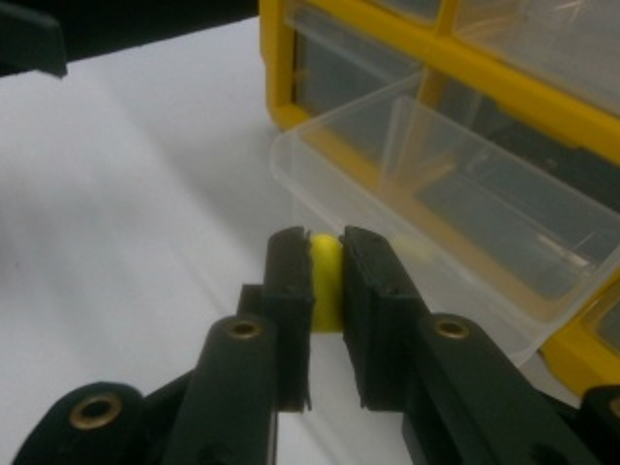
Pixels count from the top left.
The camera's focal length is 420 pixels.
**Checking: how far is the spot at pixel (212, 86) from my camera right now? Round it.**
Close to 40 cm.

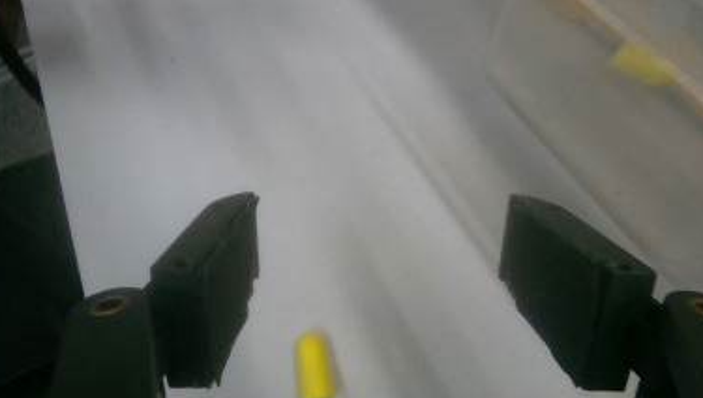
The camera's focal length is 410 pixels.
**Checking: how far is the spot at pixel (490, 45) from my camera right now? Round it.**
Close to 22 cm.

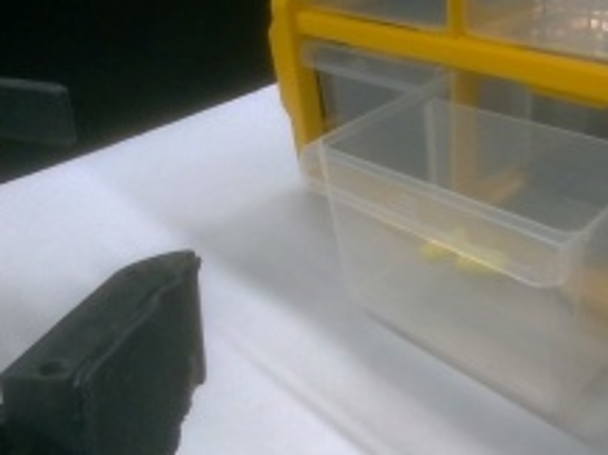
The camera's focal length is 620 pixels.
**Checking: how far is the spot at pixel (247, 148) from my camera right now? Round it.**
Close to 51 cm.

